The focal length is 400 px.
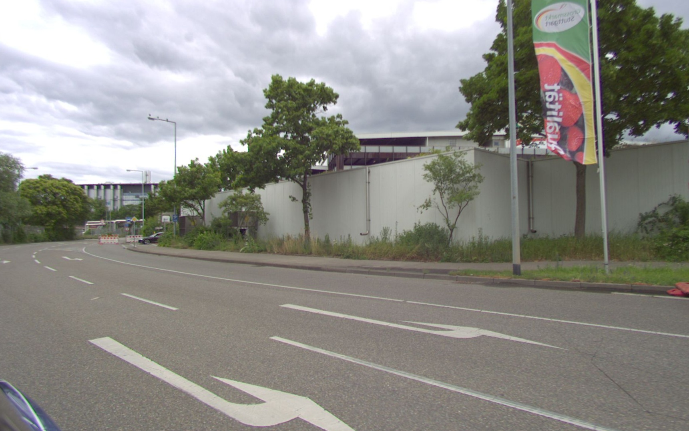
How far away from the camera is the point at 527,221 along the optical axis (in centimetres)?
1935

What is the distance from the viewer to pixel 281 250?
21708mm

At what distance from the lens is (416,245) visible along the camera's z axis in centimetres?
1645

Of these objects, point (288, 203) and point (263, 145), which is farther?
point (288, 203)

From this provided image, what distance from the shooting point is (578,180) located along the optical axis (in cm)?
1796

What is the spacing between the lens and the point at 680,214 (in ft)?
49.6

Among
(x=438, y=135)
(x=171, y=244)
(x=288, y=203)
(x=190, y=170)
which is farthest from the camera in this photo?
(x=438, y=135)

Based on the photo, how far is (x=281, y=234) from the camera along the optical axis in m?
27.5

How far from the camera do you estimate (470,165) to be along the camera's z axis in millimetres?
16483

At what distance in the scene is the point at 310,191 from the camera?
22.6 meters

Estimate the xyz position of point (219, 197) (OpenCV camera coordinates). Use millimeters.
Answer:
(-11076, -1565, 35412)

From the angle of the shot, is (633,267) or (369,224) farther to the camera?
(369,224)

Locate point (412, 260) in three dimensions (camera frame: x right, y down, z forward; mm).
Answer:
(2710, 1750, 15916)

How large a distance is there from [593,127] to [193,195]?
28245mm

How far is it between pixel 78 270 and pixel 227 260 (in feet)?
19.9

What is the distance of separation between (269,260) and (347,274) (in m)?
6.25

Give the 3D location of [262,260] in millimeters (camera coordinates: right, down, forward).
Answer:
(-3841, 2050, 18755)

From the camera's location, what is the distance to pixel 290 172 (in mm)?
20616

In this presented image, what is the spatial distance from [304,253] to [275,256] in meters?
1.73

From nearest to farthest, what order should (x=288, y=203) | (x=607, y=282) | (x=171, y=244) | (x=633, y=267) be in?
1. (x=607, y=282)
2. (x=633, y=267)
3. (x=288, y=203)
4. (x=171, y=244)

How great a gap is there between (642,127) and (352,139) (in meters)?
12.5

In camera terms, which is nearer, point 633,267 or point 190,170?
point 633,267

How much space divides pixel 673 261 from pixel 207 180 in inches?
1195
